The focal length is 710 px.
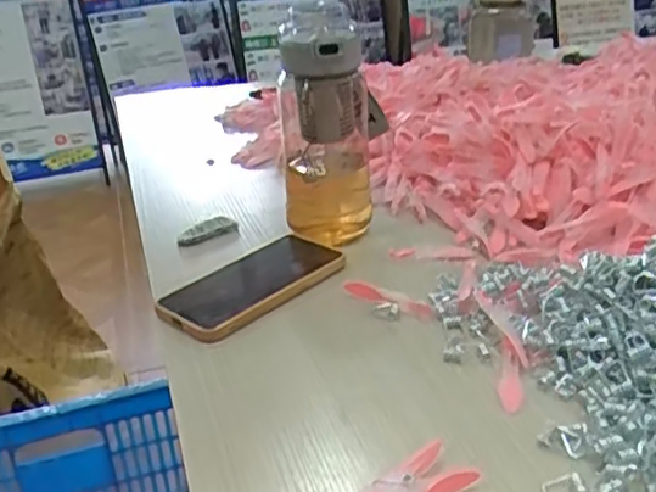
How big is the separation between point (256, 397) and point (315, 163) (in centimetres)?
22.7

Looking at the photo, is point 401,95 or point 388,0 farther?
point 388,0

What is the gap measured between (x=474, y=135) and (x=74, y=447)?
716 millimetres

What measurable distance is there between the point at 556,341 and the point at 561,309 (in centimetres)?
2.7

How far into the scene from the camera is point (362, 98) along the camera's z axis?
25.19 inches

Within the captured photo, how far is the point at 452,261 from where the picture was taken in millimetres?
607

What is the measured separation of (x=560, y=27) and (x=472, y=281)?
2413 millimetres

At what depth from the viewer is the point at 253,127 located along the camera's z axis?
1.022 meters

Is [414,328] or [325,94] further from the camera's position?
[325,94]

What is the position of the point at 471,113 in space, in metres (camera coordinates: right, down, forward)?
(0.149, -0.137, 0.737)

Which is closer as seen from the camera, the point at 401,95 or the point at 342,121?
the point at 342,121

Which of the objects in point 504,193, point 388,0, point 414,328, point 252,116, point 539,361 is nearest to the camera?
point 539,361

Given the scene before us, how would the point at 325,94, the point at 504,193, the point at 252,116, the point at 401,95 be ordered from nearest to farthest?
1. the point at 325,94
2. the point at 504,193
3. the point at 401,95
4. the point at 252,116

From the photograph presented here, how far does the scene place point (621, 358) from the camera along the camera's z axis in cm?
45.1

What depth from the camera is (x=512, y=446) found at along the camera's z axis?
0.420 metres

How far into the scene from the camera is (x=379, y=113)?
2.214 feet

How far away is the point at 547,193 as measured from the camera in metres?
0.659

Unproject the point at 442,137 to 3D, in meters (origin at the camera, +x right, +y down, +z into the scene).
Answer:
(0.120, -0.114, 0.742)

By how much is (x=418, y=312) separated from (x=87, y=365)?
3.743 feet

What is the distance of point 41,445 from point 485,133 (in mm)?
742

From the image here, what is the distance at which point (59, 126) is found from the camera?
274.1 centimetres

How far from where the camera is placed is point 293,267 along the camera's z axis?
607 millimetres

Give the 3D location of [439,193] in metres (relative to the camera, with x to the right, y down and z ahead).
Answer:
(0.111, -0.053, 0.705)
